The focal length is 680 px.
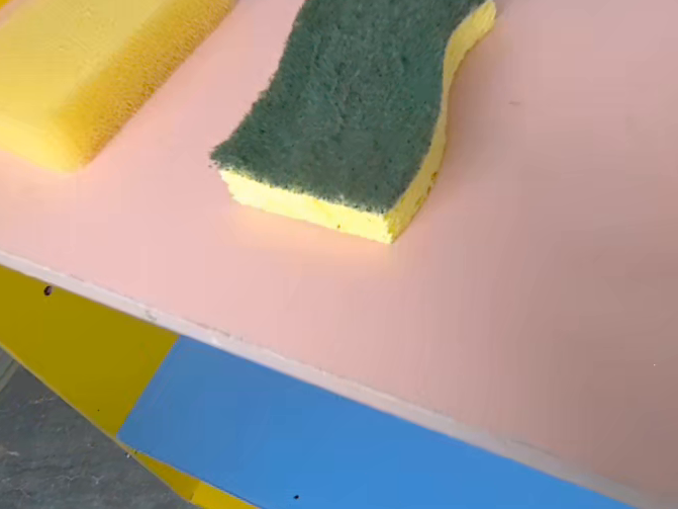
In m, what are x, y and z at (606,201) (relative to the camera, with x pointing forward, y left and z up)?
(0.205, -0.085, 0.015)

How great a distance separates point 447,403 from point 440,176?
0.076 m

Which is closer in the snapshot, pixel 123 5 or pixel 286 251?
pixel 286 251

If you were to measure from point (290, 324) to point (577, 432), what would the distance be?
0.088m

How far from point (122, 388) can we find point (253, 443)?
10.5 centimetres

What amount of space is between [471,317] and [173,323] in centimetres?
9.7

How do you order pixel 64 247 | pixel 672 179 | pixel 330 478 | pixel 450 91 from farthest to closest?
pixel 330 478
pixel 64 247
pixel 450 91
pixel 672 179

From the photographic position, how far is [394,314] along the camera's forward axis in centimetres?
20.5

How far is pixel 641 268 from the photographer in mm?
190

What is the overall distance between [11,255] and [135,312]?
57 millimetres

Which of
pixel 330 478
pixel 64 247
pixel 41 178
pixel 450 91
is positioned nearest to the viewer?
pixel 450 91

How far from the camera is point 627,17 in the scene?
0.247 meters

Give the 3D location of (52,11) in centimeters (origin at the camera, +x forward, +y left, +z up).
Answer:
(30.0, 12.1, 9.9)

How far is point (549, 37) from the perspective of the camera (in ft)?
0.825

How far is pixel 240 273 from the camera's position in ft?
0.751

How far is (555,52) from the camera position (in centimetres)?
24.7

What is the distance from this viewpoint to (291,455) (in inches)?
18.87

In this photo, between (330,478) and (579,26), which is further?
(330,478)

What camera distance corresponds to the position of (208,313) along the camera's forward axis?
0.224m

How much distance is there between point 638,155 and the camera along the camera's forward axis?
211mm

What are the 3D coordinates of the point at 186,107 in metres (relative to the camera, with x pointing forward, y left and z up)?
(0.285, 0.061, 0.057)

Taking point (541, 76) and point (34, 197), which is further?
point (34, 197)

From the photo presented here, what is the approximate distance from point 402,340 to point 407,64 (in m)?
0.090
